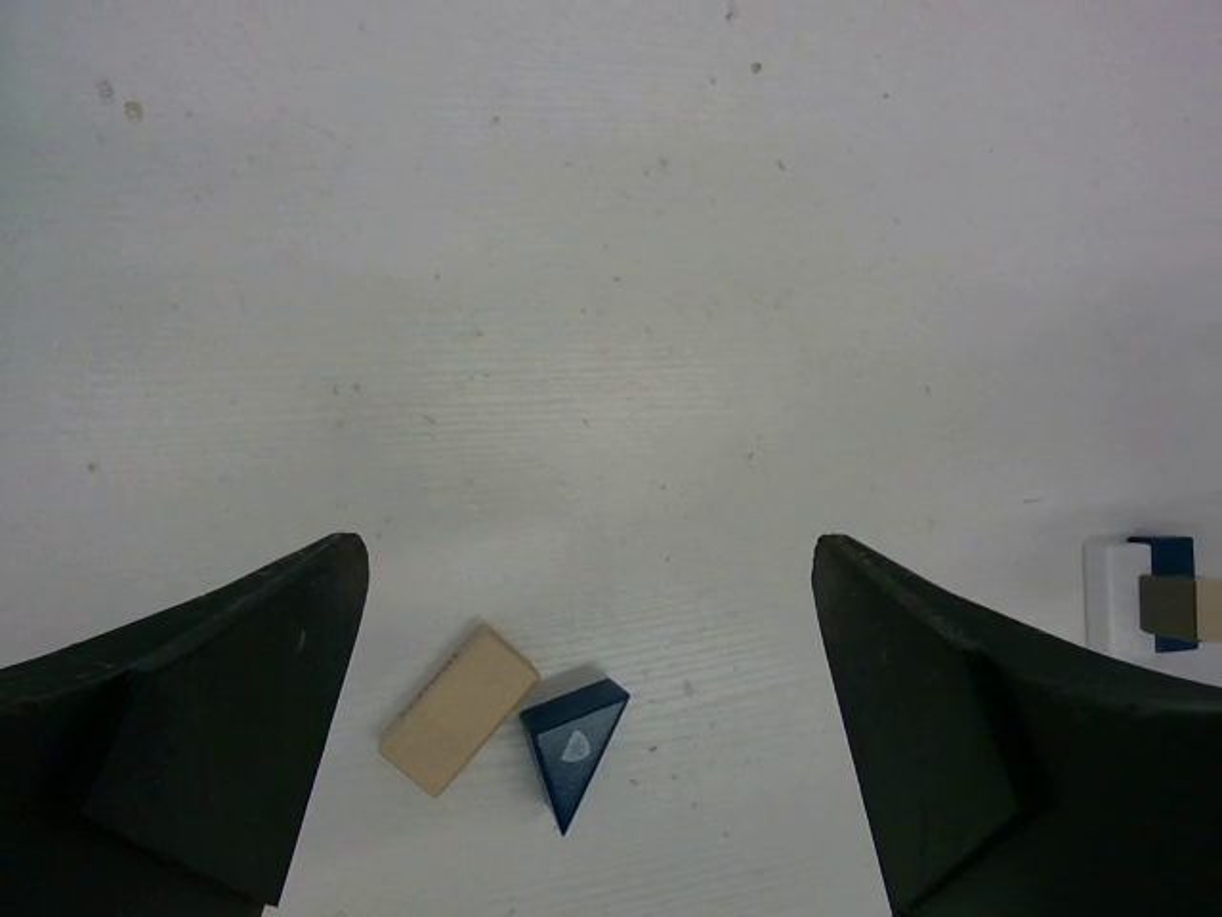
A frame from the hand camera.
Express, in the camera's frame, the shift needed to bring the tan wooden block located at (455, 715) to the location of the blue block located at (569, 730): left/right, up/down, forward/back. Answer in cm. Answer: 4.4 cm right; 0.5 cm down; 0.2 cm back.
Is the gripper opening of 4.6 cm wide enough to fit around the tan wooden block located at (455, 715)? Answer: Yes.
